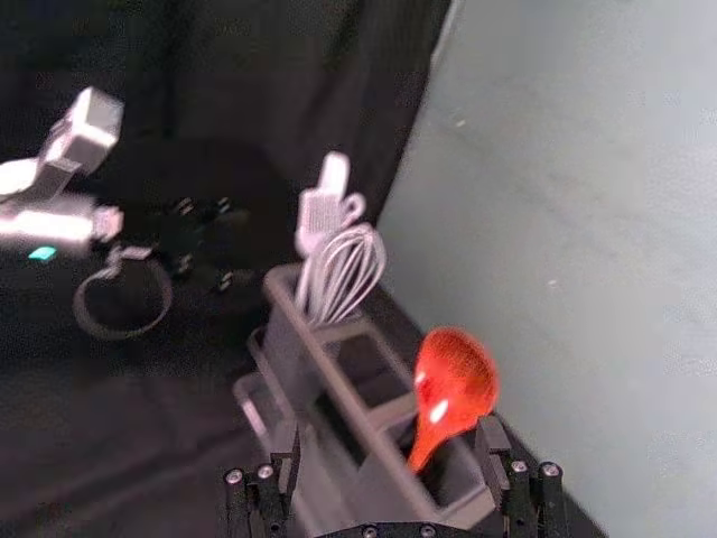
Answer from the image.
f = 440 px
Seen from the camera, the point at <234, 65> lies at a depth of 30.9 inches.
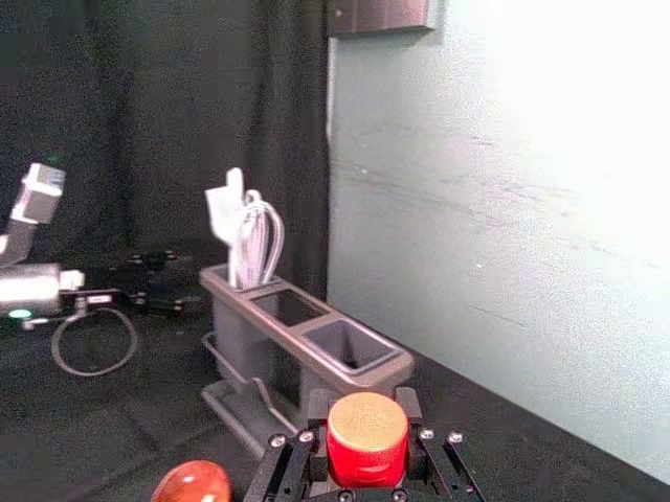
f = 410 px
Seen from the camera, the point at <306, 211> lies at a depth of 42.0 inches.
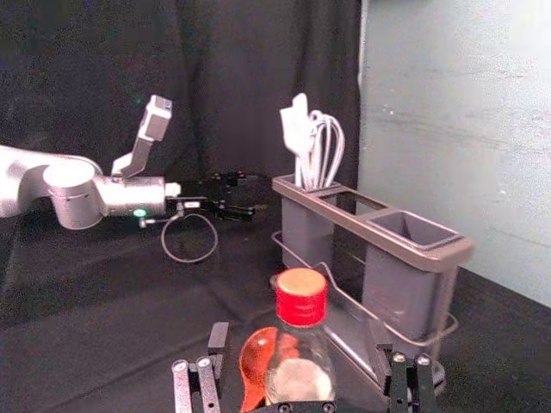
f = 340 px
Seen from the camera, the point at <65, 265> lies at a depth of 21.6 inches.
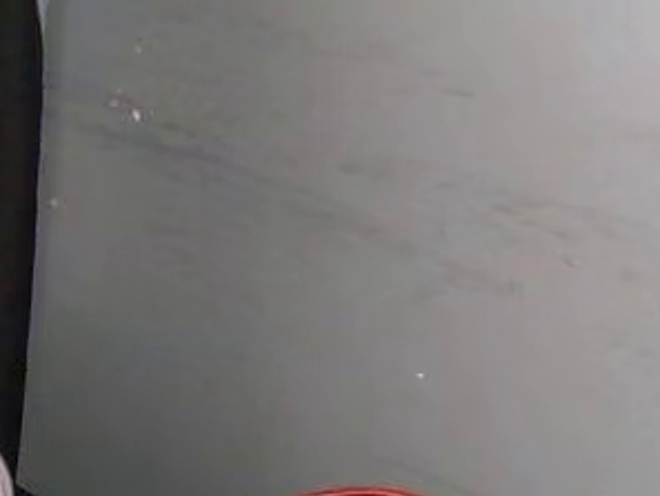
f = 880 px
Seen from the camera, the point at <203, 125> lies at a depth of 30.7 inches.
